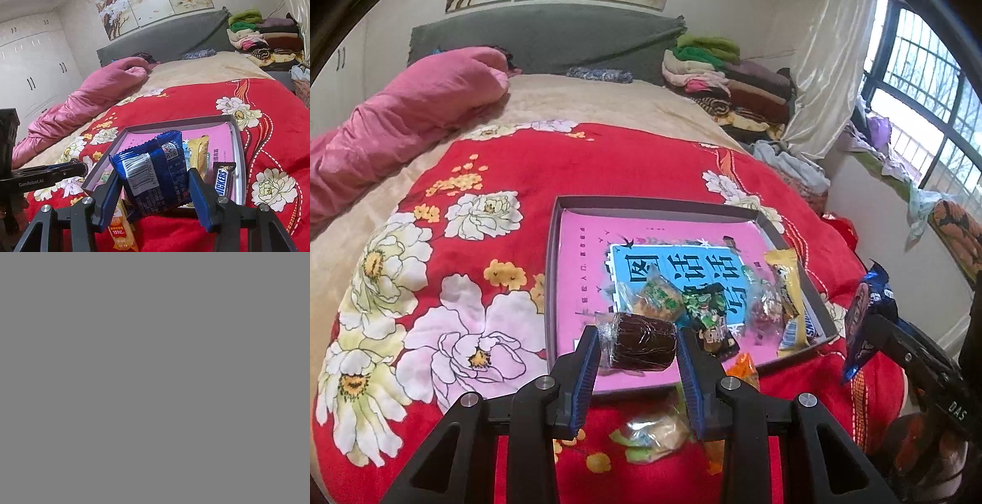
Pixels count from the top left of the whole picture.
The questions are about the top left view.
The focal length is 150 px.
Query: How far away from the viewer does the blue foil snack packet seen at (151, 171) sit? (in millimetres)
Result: 103 millimetres
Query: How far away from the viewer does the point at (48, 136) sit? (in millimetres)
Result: 676 millimetres
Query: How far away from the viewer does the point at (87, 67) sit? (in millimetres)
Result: 2534 millimetres
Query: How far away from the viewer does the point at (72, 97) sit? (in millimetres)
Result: 776 millimetres
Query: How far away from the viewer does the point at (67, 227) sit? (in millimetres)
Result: 57 millimetres
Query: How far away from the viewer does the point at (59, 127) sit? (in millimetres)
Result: 701 millimetres
